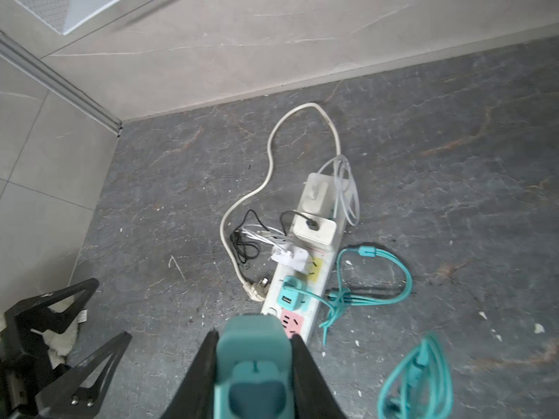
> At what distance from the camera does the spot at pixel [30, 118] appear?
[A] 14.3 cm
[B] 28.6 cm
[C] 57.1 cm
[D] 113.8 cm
[C]
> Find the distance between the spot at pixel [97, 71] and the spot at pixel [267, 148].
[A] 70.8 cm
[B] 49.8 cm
[B]
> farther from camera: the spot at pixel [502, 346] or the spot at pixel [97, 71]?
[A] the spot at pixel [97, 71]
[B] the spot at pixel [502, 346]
[A]
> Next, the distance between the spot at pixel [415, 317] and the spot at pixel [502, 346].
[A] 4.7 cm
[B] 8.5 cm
[B]
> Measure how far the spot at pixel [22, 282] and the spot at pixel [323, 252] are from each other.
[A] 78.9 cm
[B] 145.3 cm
[A]
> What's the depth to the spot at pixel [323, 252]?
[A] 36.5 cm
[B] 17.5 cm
[A]
